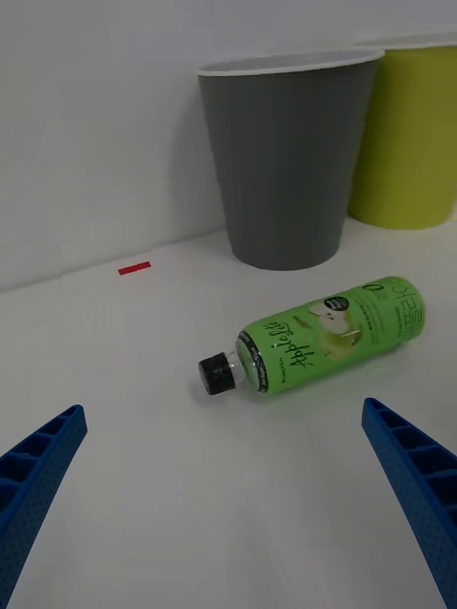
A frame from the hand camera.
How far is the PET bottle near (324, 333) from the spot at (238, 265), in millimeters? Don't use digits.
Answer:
Two hundred thirty millimetres.
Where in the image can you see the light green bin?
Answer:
(408, 133)
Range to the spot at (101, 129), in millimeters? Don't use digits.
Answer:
Four hundred sixty millimetres.
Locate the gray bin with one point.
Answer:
(286, 162)
